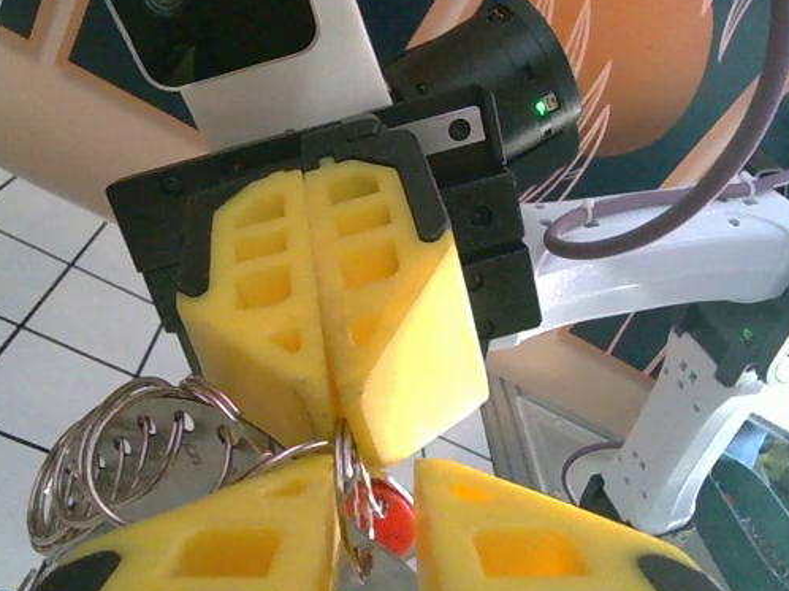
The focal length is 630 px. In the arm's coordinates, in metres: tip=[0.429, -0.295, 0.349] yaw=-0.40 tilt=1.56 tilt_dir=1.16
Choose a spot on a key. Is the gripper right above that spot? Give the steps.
Key: pixel (392, 520)
Where the gripper would land: (378, 486)
Offset right in the image ≈ 0.010 m
Offset up in the image ≈ 0.007 m (as if seen from straight overhead; perspective puts the point's pixel below the landing spot)
Image right, in the arm's axes = (cos(yaw), sin(yaw)) = (cos(-0.40), sin(-0.40)) = (0.921, -0.389)
Image up, in the arm's axes = (-sin(yaw), cos(yaw)) = (0.389, 0.921)
Move = offset right × image right + offset up × image up = 0.010 × (0.921, -0.389) + 0.007 × (0.389, 0.921) = (0.012, 0.003) m
New position = tip + move = (0.429, -0.295) + (0.012, 0.003) = (0.441, -0.292) m
Length of the move = √(0.012² + 0.003²) = 0.012 m
Lined up (within 0.02 m)? 0.012 < 0.02, so yes
